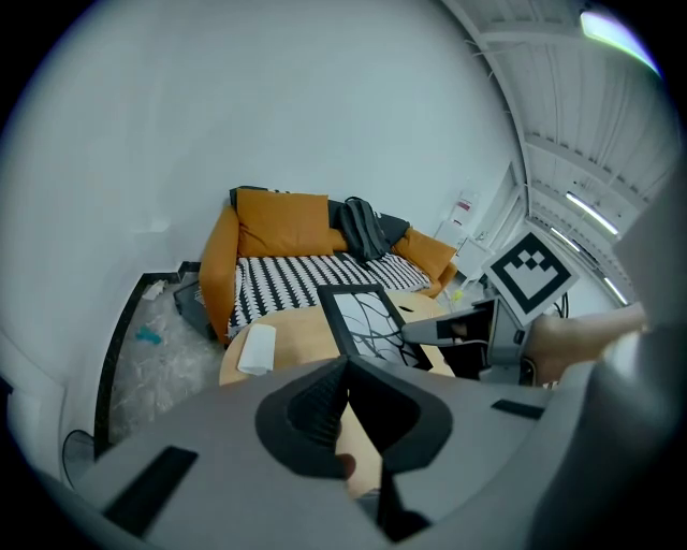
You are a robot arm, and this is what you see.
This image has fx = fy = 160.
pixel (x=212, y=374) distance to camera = 56.5 cm
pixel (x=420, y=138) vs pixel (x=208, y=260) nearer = pixel (x=208, y=260)
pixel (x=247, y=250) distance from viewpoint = 71.6 cm
